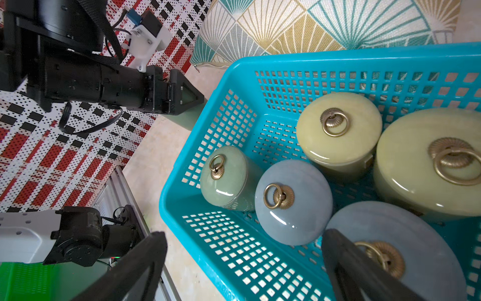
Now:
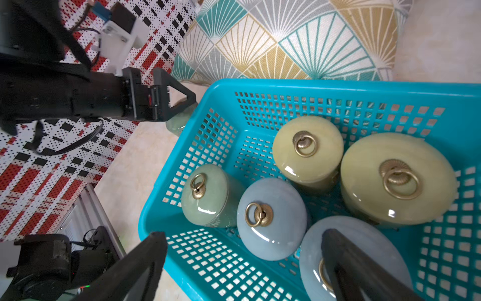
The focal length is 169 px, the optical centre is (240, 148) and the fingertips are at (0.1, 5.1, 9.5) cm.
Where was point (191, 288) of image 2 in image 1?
[208, 266]
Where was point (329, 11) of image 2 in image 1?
out of view
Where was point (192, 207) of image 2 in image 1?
[210, 188]
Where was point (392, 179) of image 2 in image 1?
[445, 161]
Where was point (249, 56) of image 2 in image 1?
[273, 30]
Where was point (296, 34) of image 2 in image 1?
out of view
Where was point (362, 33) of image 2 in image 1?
out of view
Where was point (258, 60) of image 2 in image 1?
[283, 34]
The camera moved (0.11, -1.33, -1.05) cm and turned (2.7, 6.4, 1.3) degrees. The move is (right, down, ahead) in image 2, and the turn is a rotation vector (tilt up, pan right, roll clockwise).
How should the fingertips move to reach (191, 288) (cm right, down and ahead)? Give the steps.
In image 1: (208, 266)
Lens distortion: small
With the camera's turn undone = (208, 266) rotated by (-2.7, -6.4, -1.3) degrees = (189, 283)
Disparity in y = 283 - 288 = -5 px, too small to triangulate
Depth: about 17.3 cm
Right of the camera: about -5.1 cm
Down from the camera: about 13.4 cm
From the fingertips = (right, down, depth) - fingertips = (-5.1, 13.4, 17.3) - (0.1, 5.1, 9.5) = (-5.2, 8.3, 7.8) cm
Would the fingertips close on that exact spot? no
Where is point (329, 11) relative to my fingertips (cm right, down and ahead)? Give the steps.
In image 1: out of view, so can't triangulate
Depth: about 19.6 cm
Right of the camera: about 10.3 cm
Down from the camera: about -14.9 cm
From the fingertips = (right, down, depth) - fingertips = (10.3, -14.9, 19.6) - (0.1, 5.1, 9.5) = (10.2, -20.0, 10.1) cm
Would the fingertips close on that exact spot? no
